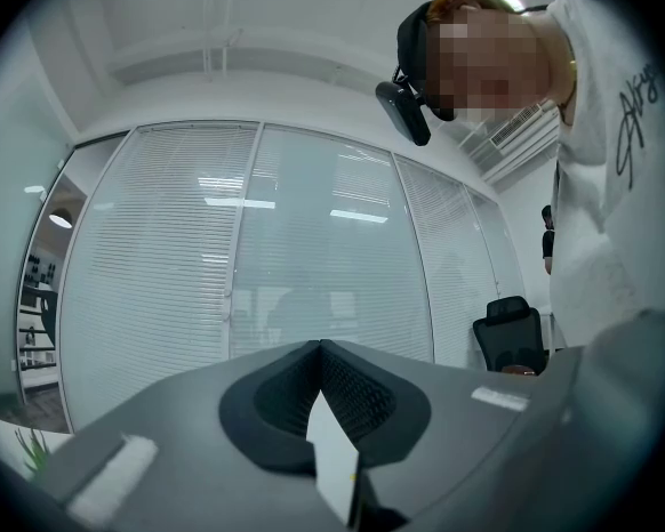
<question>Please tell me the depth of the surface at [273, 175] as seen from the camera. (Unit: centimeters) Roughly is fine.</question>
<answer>89 cm</answer>
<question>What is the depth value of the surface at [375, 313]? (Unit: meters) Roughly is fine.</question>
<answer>0.86 m</answer>
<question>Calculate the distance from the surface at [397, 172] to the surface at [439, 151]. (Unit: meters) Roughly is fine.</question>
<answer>1.12 m</answer>
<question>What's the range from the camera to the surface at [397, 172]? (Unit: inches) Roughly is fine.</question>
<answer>49 in</answer>
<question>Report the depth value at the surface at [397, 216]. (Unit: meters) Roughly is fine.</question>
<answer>1.09 m</answer>
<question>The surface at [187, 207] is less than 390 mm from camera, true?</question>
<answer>no</answer>
